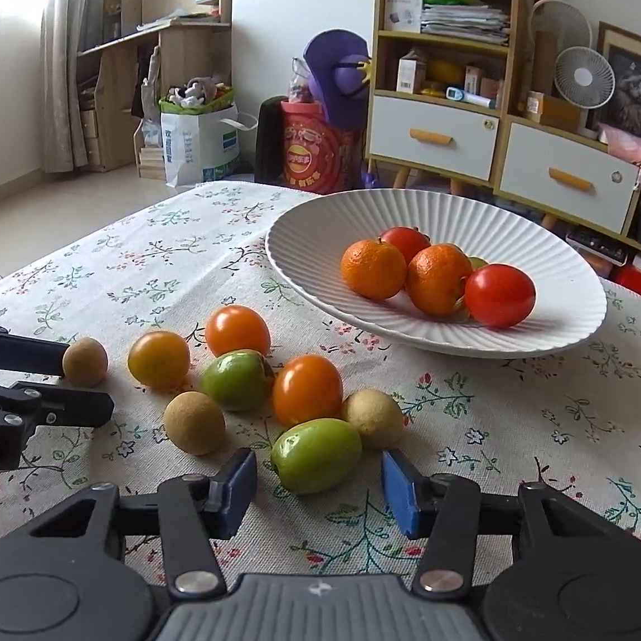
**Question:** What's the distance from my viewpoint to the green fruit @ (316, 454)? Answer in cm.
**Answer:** 14.4 cm

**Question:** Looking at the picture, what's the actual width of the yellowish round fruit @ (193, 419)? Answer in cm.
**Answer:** 2.7 cm

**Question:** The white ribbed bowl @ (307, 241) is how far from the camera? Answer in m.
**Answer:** 0.252 m

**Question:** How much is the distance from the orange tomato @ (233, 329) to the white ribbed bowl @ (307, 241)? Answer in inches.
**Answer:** 3.5 in

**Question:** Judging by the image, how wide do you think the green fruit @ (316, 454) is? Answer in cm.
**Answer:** 3.3 cm

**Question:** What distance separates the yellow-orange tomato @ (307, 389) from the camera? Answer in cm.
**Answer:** 16.7 cm

